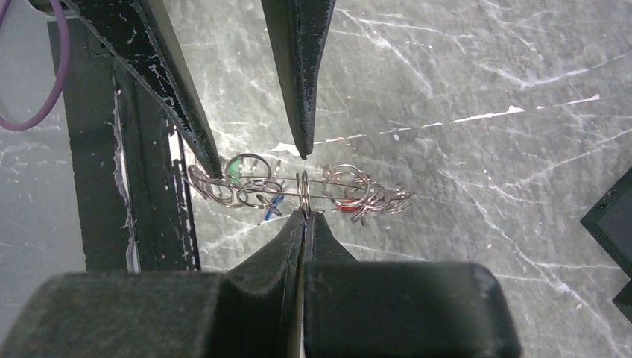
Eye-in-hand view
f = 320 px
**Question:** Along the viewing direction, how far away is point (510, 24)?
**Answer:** Point (510, 24) sits about 42.8 cm away.

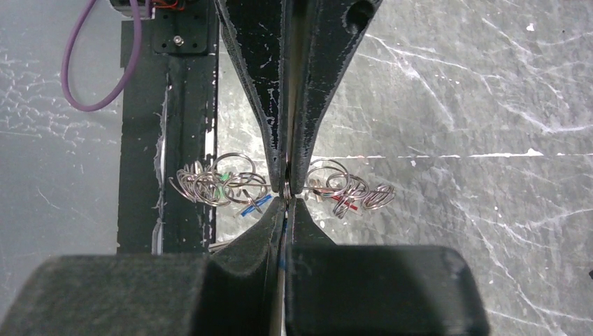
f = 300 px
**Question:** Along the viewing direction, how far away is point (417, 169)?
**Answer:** Point (417, 169) sits about 39.5 cm away.

